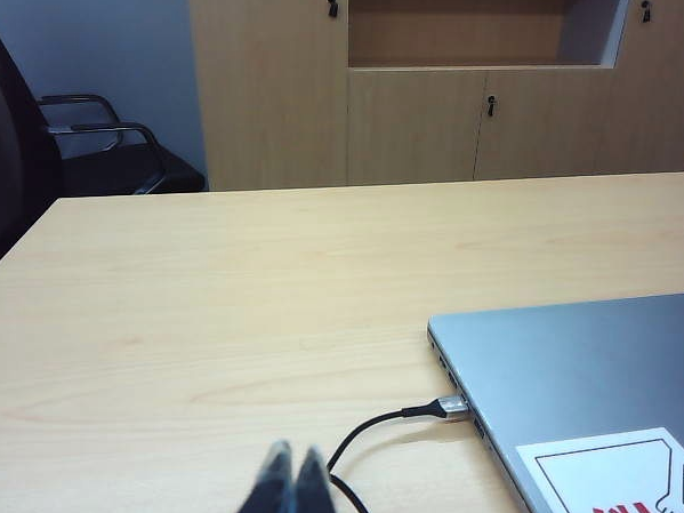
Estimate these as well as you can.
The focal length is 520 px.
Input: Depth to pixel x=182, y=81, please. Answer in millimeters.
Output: Roughly 2150 millimeters.
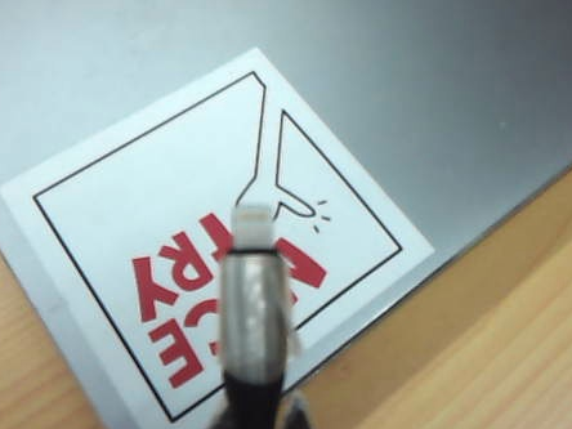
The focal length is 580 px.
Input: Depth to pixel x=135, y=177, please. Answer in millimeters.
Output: Roughly 176 millimeters.
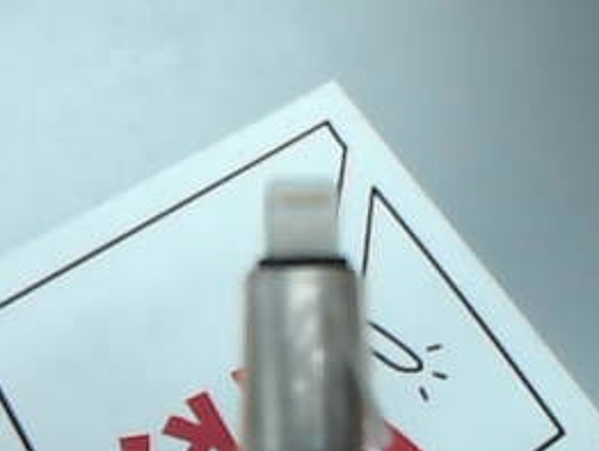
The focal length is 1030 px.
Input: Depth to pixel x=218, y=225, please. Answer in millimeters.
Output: Roughly 201 millimeters.
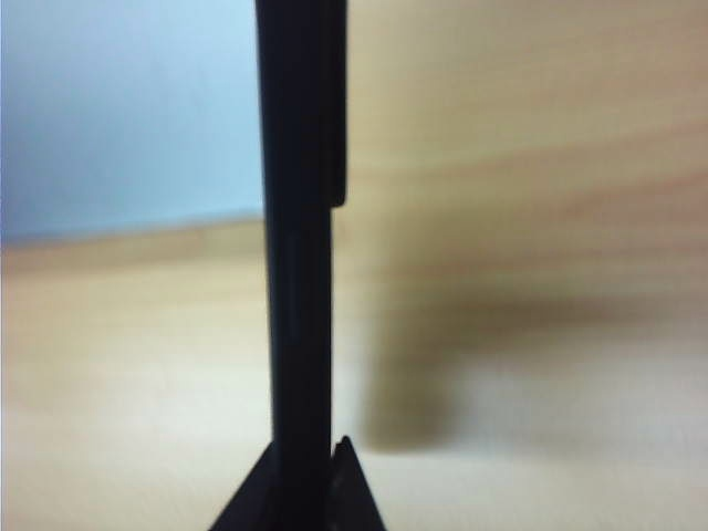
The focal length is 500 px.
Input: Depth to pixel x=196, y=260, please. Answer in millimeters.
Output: Roughly 225 millimeters.
